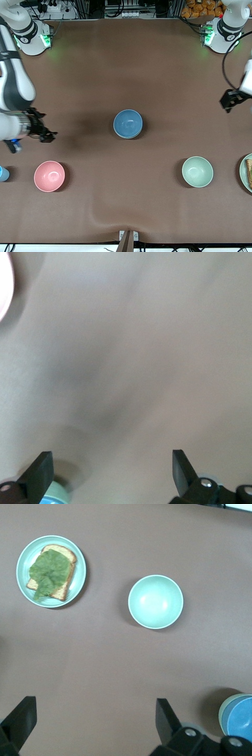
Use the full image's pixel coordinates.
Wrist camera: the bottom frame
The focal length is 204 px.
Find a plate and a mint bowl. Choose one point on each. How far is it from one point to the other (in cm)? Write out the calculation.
Plate: pixel (22, 562), depth: about 57.5 cm
Mint bowl: pixel (154, 601), depth: about 54.9 cm
Difference across the image: about 38.9 cm
Depth difference = 57.5 - 54.9 = 2.6 cm
Straight-line distance = sqrt(difference across the image^2 + depth difference^2) = sqrt(38.9^2 + 2.6^2) = 39.0 cm
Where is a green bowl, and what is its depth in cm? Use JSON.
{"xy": [221, 716], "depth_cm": 49.8}
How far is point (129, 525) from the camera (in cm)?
56.1
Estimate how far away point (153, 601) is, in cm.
55.0
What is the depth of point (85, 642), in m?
0.58
